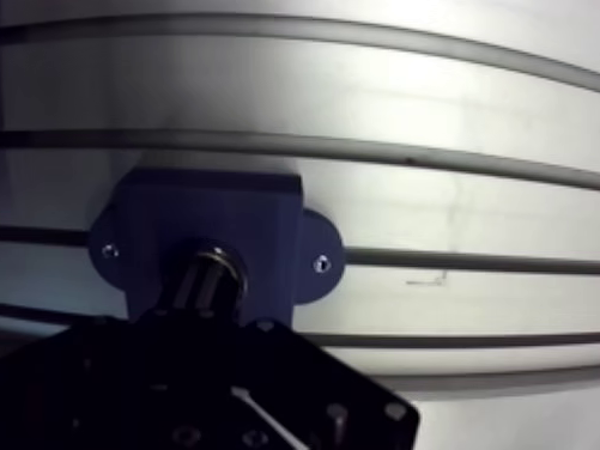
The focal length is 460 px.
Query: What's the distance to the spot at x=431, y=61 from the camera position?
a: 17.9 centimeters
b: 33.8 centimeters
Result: a
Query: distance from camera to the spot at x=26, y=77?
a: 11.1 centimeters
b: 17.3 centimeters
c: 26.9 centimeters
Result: b
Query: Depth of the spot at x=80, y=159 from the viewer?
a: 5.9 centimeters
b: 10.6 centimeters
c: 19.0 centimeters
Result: c
